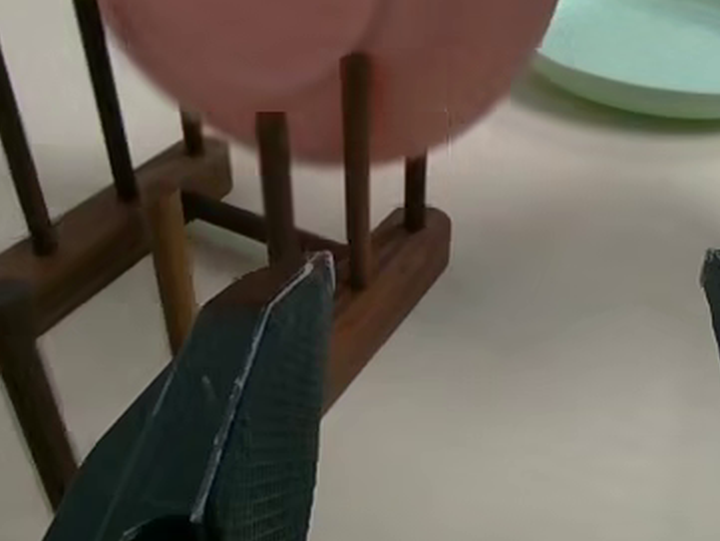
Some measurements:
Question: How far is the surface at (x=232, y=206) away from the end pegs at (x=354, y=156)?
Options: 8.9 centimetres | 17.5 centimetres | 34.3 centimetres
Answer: 8.9 centimetres

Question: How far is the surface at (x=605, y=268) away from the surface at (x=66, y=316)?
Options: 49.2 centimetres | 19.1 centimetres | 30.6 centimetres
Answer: 19.1 centimetres

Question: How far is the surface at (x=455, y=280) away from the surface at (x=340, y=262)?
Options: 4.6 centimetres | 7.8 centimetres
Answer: 4.6 centimetres

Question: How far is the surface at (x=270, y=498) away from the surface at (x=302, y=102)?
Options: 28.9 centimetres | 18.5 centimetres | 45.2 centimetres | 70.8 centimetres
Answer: 18.5 centimetres

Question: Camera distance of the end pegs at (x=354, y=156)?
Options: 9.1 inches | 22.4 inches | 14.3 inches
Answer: 9.1 inches

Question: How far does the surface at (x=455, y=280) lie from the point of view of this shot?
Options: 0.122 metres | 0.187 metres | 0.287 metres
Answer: 0.287 metres

